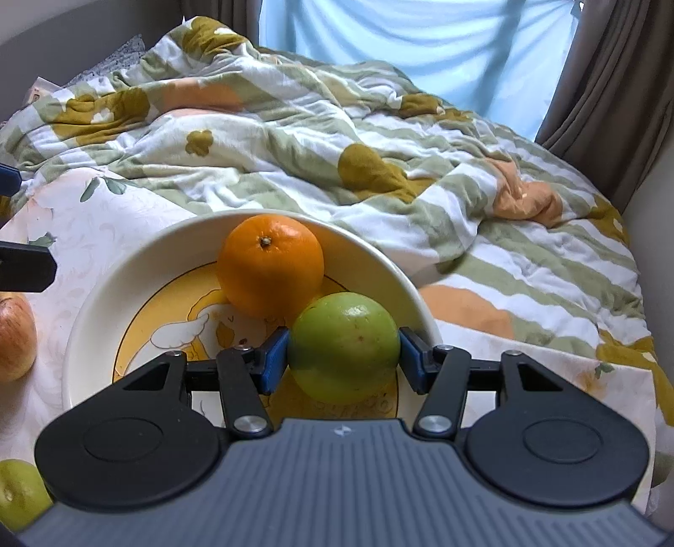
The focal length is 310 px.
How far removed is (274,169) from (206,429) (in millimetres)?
570

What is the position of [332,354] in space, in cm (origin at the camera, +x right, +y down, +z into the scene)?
(-0.3, 3.5, 11.2)

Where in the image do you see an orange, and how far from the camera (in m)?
(271, 265), 0.149 m

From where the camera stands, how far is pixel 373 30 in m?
1.045

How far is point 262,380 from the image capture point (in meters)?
0.089

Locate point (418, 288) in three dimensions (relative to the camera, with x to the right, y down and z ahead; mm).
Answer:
(109, 41, 429)

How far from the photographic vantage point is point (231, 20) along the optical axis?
103.3cm

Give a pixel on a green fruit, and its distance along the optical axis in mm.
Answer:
(343, 345), 112 mm

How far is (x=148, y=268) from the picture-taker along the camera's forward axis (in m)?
0.166

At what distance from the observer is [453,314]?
372 mm

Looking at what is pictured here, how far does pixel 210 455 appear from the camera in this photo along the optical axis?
4.4 cm

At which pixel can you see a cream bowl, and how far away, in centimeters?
(105, 290), 14.3 centimeters

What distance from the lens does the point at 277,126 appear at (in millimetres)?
667

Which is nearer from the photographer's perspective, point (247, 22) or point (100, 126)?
point (100, 126)

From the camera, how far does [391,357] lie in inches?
4.58

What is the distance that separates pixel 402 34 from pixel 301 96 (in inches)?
26.87

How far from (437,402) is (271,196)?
1.638ft

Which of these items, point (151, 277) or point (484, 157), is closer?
point (151, 277)

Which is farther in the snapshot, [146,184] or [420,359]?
[146,184]

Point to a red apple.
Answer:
(15, 337)

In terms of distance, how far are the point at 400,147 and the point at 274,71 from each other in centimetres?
37.6
